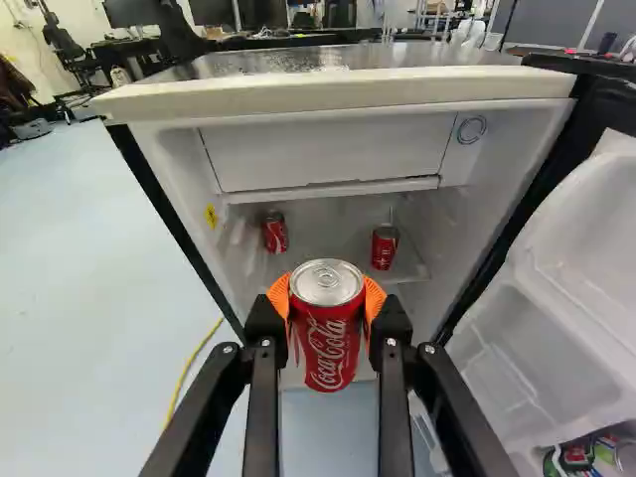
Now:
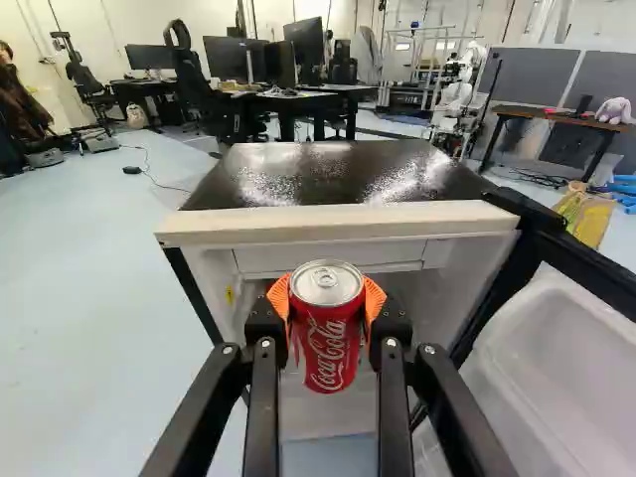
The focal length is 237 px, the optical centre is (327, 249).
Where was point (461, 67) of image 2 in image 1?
[474, 0]
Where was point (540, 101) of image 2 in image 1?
[559, 43]
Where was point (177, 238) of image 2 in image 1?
[121, 109]
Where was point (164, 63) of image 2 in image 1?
[145, 17]
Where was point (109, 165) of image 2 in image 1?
[98, 131]
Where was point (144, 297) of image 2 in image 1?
[142, 260]
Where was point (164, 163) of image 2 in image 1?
hidden
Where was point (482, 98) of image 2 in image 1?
[495, 40]
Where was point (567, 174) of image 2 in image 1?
hidden
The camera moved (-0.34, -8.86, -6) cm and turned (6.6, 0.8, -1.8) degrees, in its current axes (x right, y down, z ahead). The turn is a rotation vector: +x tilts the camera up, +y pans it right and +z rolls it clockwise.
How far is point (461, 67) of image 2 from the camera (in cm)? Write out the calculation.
Match in image 1: (474, 0)
Lens distortion: too large to triangulate
Estimated depth: about 213.3 cm
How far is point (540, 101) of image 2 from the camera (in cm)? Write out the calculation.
Match in image 1: (559, 43)
Lens distortion: too large to triangulate
Estimated depth: about 249.9 cm
